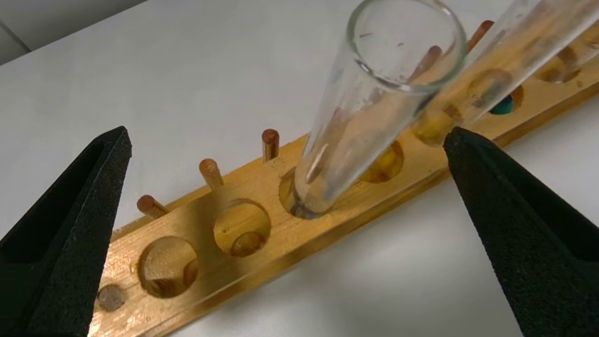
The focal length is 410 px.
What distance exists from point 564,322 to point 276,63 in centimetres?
22.7

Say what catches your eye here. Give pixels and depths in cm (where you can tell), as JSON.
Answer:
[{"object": "slim clear glass tube", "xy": [379, 93]}, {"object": "rack", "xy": [259, 226], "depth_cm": 15.8}]

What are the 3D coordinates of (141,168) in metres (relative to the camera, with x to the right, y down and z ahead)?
(-0.099, 0.000, 0.245)

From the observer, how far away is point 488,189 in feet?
0.338

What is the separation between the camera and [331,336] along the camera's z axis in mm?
222

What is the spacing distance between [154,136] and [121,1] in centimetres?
11.6

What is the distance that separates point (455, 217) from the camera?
0.247m

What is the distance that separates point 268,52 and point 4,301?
0.238 meters

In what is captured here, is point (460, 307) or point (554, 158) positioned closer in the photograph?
point (460, 307)

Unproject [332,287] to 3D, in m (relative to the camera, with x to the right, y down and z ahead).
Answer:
(0.017, 0.066, 0.230)

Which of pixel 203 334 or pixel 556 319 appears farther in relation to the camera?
pixel 203 334

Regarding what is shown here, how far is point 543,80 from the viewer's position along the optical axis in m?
0.180

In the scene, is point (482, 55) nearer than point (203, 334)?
Yes

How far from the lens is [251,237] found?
6.15 inches

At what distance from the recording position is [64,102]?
0.257 metres

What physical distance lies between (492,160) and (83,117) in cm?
24.5

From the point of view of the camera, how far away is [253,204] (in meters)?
0.157

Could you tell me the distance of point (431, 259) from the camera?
0.238 meters
